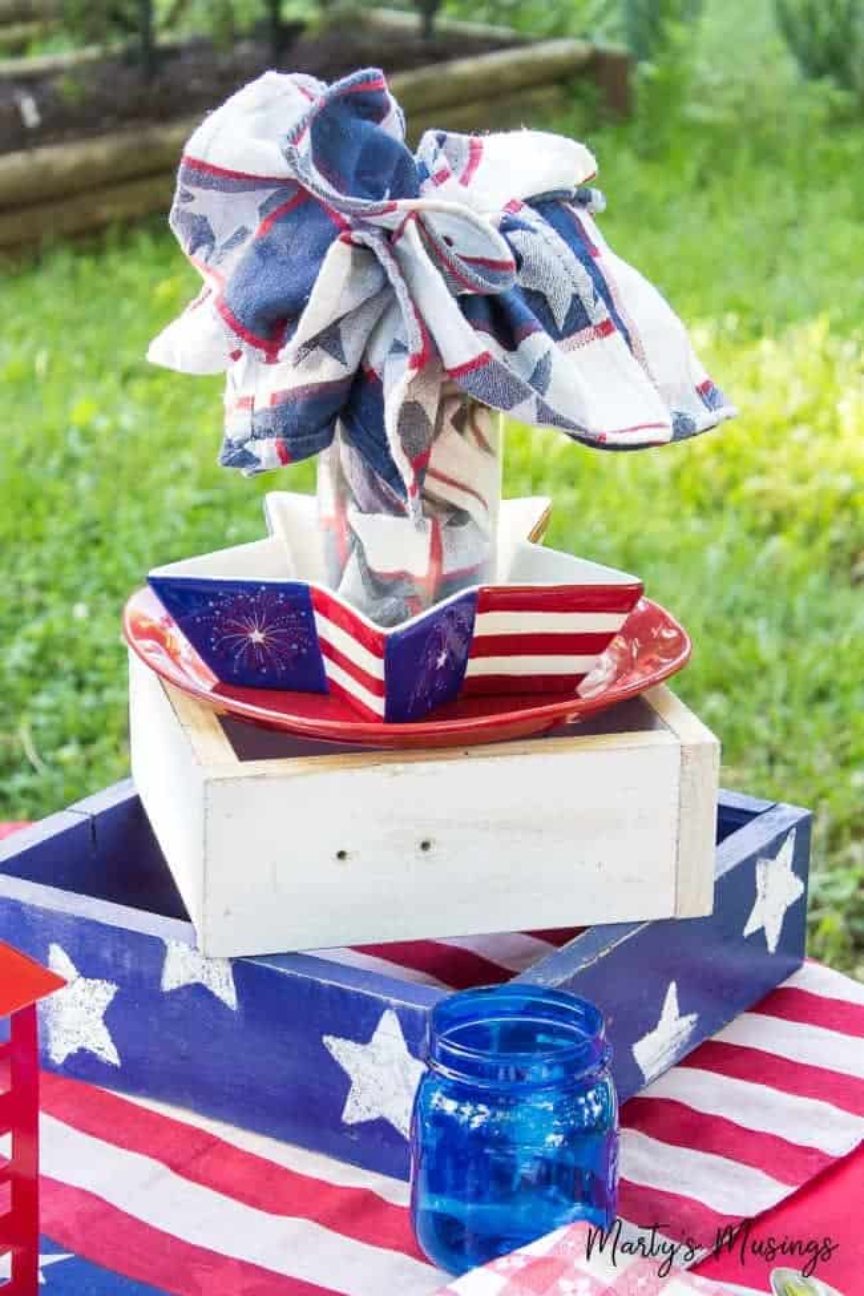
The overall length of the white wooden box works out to 0.9 ft.
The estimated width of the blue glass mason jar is 0.3 ft.
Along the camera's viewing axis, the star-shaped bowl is 4.4 ft out.
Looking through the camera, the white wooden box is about 4.5 ft away.
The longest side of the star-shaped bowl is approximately 0.7 ft.
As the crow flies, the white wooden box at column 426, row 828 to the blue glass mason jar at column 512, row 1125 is 0.6 ft.
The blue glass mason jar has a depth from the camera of 4.1 ft.
